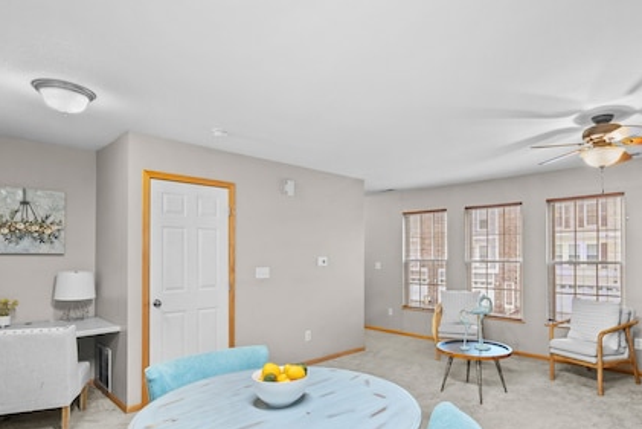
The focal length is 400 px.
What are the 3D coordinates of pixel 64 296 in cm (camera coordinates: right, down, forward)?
(-235, 79, 395)

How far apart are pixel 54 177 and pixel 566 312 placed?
20.0 feet

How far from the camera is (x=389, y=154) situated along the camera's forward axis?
176 inches

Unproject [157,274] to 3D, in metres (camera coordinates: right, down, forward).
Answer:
(-1.47, 0.57, 3.83)

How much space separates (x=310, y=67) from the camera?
2.51 meters

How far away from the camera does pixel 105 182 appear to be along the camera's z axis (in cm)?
423

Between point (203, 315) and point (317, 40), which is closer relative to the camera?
point (317, 40)

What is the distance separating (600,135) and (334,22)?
2220 millimetres

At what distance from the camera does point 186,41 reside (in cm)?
227

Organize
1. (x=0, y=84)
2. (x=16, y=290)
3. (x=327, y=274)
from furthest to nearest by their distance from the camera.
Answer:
(x=327, y=274) > (x=16, y=290) > (x=0, y=84)

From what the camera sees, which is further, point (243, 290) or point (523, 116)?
point (243, 290)

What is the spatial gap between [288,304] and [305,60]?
308cm

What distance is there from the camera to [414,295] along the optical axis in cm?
664

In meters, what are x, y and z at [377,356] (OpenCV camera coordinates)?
(0.78, 1.93, 5.22)

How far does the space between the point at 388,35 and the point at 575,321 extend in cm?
409

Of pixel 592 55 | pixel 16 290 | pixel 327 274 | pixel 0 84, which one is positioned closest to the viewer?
pixel 592 55

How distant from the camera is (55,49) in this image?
2404mm

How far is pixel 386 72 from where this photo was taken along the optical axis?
2.52m

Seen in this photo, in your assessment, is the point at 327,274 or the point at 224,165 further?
the point at 327,274

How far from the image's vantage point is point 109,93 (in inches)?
117

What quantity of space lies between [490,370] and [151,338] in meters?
3.71

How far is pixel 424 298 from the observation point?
6.49m

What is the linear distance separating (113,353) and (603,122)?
4751mm
